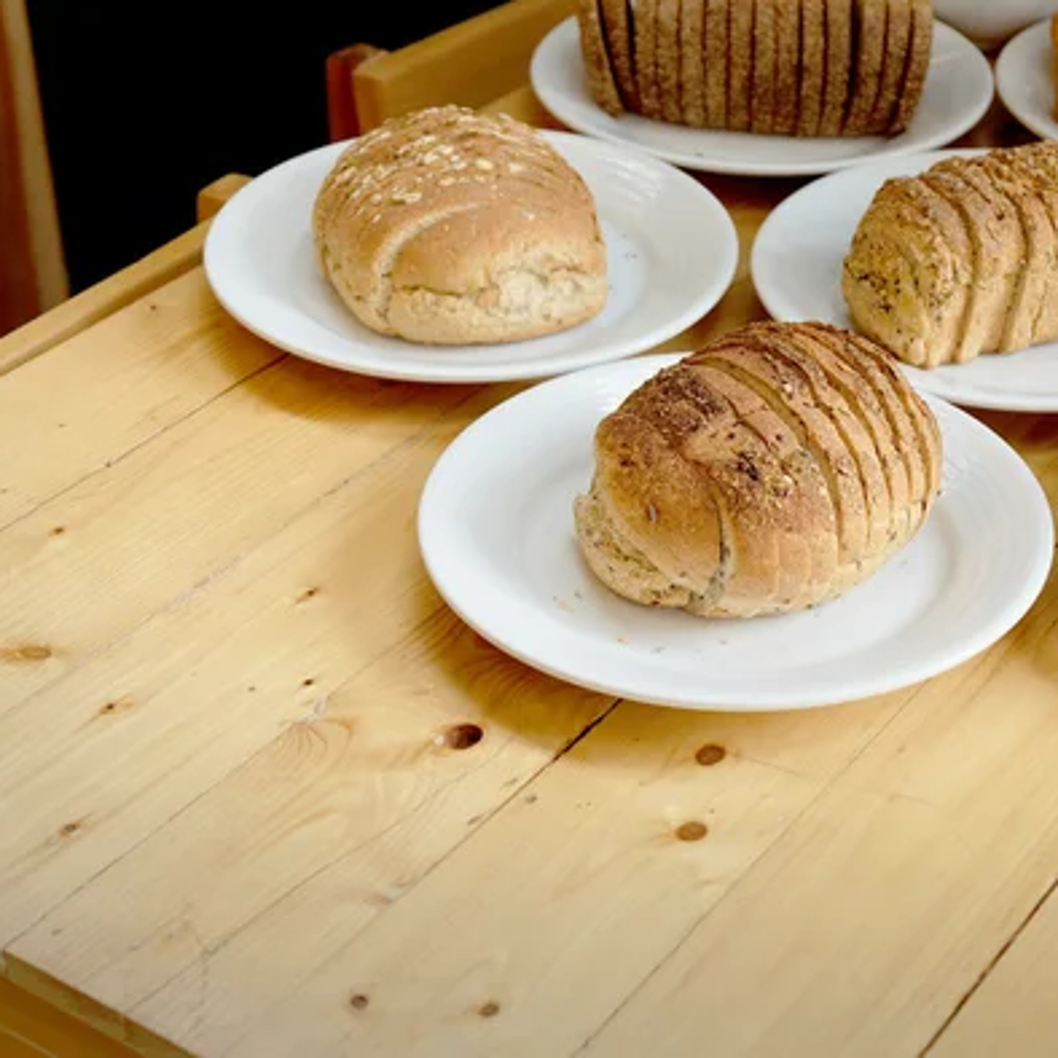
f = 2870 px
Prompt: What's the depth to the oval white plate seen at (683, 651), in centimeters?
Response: about 120.7 cm

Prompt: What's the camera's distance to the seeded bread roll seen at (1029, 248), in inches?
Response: about 54.8 in

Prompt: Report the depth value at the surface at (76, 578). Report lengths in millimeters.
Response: about 1252 mm

